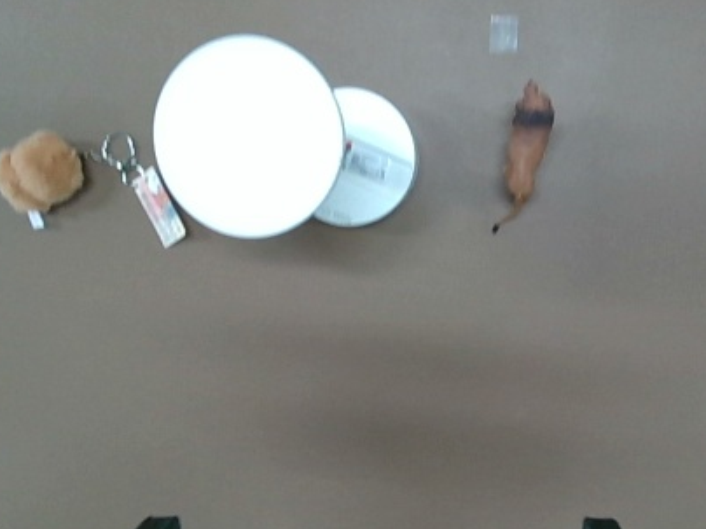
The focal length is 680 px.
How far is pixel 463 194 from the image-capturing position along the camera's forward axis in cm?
61.1

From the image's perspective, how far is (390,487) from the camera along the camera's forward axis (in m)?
0.659

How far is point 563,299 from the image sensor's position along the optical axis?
23.88 inches

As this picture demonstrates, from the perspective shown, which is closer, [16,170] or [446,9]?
[446,9]

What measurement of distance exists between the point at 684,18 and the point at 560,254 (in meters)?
0.229

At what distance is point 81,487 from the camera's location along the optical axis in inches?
28.24

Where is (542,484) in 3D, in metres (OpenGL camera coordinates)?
(0.183, -0.212, -0.632)

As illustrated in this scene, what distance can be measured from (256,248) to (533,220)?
0.852 feet

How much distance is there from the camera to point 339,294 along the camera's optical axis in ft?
2.108

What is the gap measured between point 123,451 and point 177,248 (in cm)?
21.6

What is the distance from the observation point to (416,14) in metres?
0.597

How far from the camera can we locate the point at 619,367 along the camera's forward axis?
605 millimetres

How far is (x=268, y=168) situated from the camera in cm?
41.3

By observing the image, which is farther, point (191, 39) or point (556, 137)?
point (191, 39)

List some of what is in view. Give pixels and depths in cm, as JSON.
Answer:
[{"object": "key tag", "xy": [156, 201], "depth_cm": 65.8}]

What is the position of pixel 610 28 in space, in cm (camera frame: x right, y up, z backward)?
(22.4, 20.5, -57.0)

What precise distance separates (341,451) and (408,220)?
0.235 metres
